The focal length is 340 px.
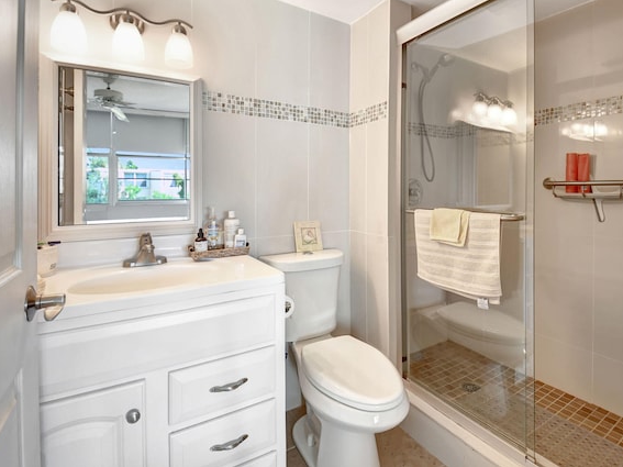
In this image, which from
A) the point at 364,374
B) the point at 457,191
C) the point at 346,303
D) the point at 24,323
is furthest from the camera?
the point at 346,303

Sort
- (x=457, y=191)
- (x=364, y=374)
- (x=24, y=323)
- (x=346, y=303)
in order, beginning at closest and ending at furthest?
(x=24, y=323)
(x=364, y=374)
(x=457, y=191)
(x=346, y=303)

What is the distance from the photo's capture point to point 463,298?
5.12 feet

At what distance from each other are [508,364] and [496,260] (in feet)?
1.50

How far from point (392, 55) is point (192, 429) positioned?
71.5 inches

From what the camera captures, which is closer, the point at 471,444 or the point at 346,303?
the point at 471,444

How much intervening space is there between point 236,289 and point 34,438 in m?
0.56

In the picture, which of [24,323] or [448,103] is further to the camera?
[448,103]

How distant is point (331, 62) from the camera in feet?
6.18

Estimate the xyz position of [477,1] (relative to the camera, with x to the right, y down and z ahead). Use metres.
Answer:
(0.69, -0.97, 1.40)

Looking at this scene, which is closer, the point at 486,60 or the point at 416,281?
the point at 486,60

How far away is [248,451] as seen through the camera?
1.17 meters

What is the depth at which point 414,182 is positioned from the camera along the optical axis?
5.74 feet

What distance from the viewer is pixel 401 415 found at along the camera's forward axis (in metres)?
1.16

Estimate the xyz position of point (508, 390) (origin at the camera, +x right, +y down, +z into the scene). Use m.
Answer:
(0.84, 0.67, 1.42)

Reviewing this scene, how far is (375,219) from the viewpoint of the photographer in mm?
1808

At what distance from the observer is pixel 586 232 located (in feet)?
5.97

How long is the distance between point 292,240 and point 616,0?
2.02m

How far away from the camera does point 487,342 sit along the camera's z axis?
60.2 inches

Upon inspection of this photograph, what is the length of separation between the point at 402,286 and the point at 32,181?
5.16ft

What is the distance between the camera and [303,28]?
1.78 metres

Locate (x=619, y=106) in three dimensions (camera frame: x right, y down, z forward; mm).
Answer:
(1541, -638, 1654)

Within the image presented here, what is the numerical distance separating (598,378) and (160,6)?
2.81 meters
